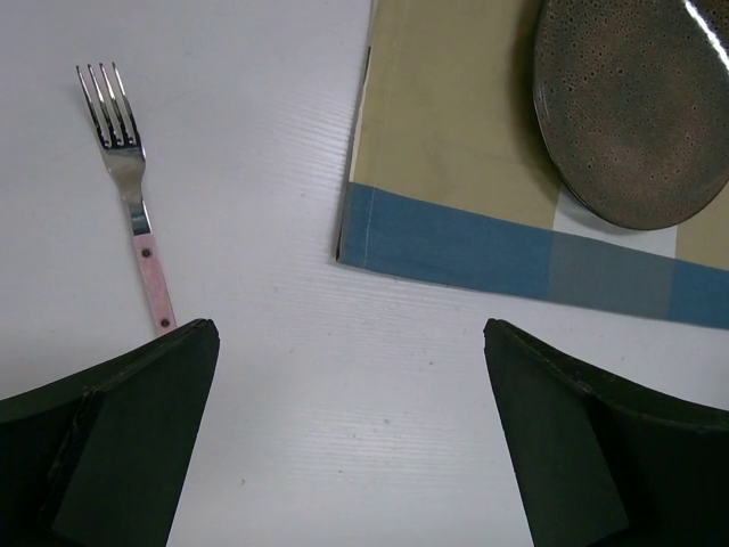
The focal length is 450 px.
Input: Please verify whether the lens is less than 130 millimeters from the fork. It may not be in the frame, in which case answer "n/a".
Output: no
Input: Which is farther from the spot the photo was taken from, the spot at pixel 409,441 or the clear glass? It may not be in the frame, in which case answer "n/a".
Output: n/a
